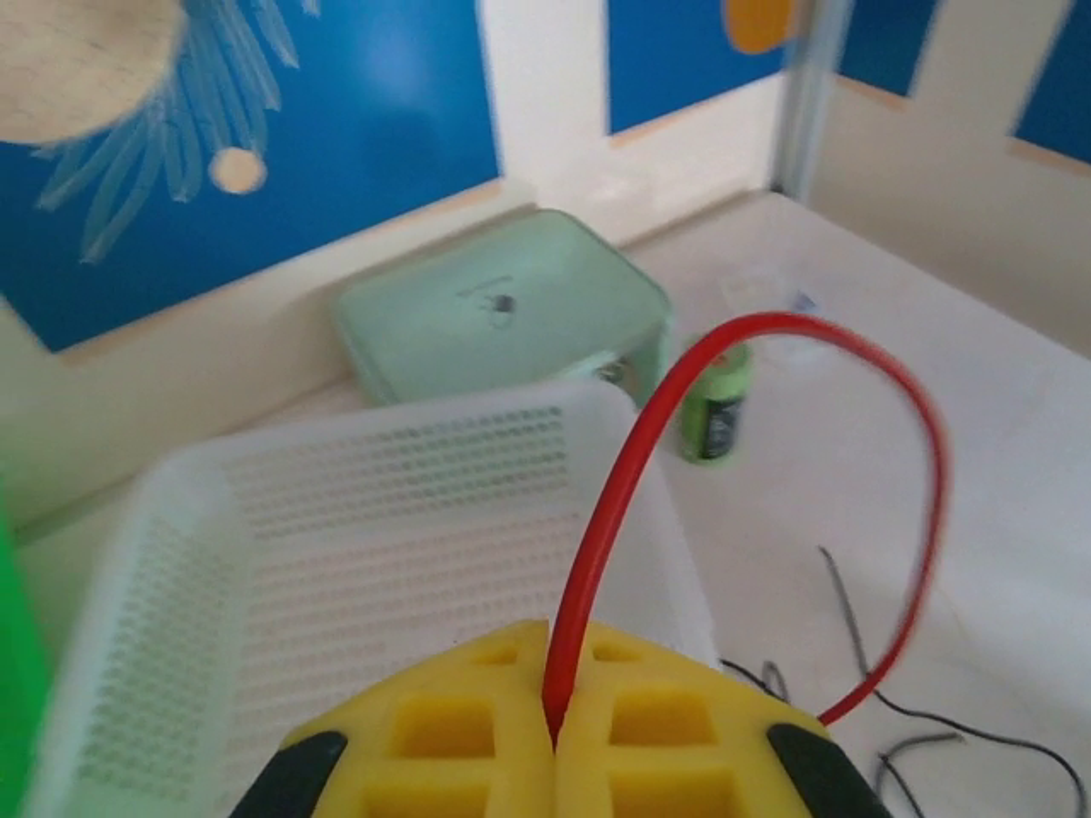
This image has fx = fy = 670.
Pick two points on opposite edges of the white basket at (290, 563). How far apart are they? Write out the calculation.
Actual size ≈ 37.7 cm
Edges: (47, 729), (607, 385)
Size in the image = √((607 - 47)² + (729 - 385)²) = 657 px
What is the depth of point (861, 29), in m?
0.709
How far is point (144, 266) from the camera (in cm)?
52.1
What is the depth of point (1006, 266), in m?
0.690
